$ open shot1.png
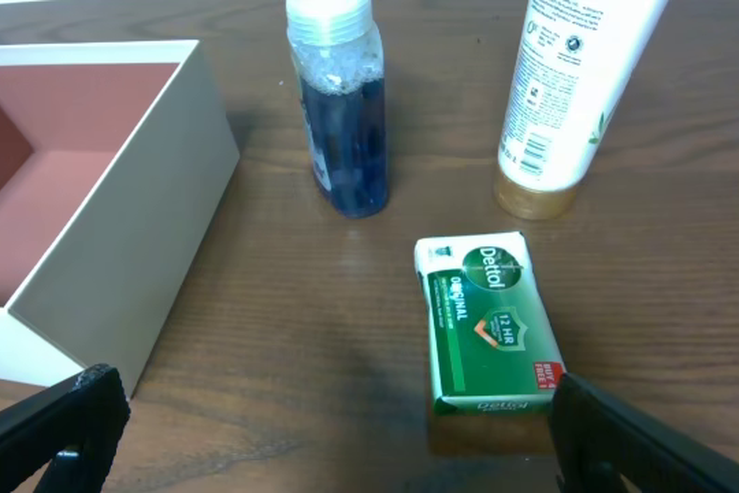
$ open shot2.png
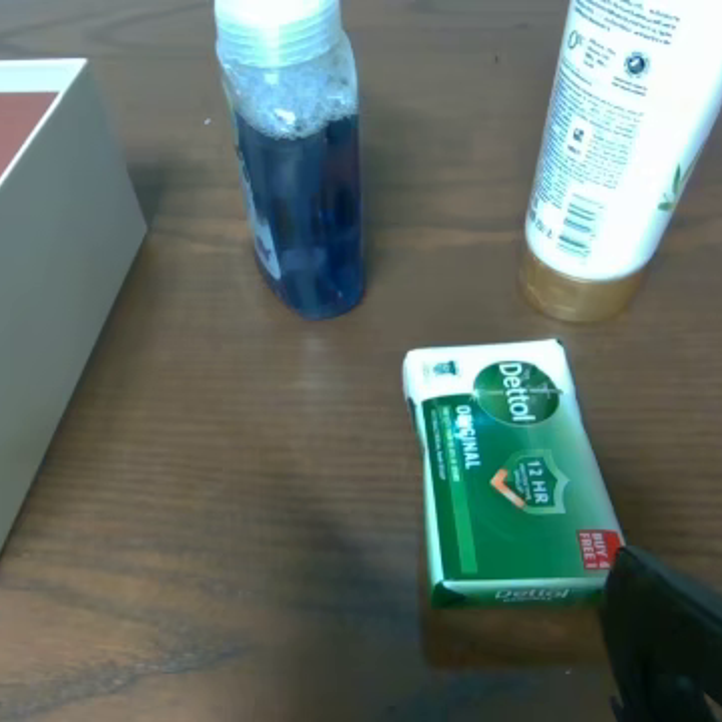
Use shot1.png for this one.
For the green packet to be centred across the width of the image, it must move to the left.
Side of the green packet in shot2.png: right.
